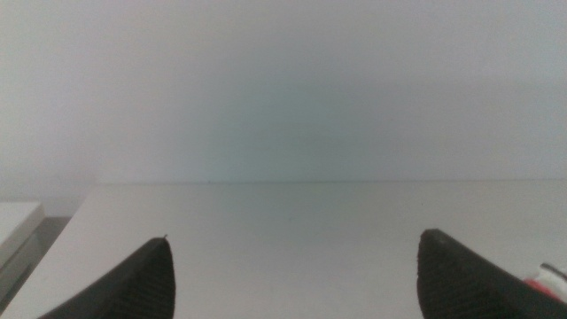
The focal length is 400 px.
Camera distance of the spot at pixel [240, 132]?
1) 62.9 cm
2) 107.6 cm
1
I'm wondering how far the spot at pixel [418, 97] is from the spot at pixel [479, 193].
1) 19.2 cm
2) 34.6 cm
1
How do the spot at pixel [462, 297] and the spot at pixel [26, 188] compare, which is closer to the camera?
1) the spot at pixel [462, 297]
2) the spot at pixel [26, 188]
1
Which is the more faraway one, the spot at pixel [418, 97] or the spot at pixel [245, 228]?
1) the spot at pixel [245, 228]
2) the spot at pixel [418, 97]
2
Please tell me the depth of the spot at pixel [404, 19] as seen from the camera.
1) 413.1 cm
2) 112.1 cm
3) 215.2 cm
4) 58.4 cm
4
